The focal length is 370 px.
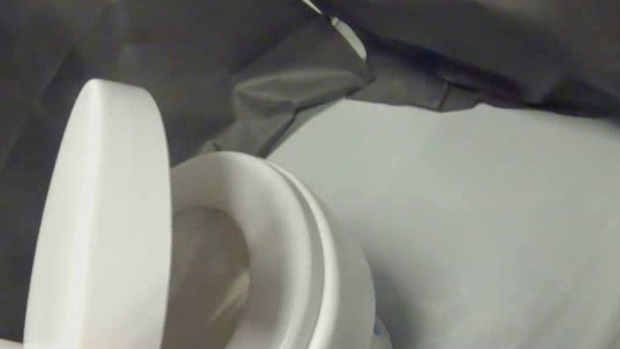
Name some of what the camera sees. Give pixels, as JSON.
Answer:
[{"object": "seat", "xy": [270, 265]}, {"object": "toilet lid", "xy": [99, 255]}]

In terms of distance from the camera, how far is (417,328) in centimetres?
57.5

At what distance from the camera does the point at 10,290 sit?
726mm

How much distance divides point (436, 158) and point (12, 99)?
954 millimetres

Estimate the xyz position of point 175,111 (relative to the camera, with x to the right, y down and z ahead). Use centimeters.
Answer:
(-34.4, -20.0, 93.2)

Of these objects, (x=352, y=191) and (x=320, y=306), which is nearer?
(x=320, y=306)

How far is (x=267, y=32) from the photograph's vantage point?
939 millimetres

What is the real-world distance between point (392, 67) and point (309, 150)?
37.5 centimetres

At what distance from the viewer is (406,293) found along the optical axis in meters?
0.635

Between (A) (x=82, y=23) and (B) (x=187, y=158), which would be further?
(B) (x=187, y=158)

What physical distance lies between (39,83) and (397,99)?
2.900ft

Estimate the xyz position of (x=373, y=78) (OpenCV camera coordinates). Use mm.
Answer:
(213, -323, 1077)

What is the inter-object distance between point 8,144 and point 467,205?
1.004 m

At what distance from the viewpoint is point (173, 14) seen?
2.600 feet

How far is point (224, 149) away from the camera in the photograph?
1.078 metres

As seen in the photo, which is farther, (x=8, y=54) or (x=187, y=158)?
(x=187, y=158)

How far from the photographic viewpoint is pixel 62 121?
734 mm

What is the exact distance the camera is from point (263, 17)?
2.942ft
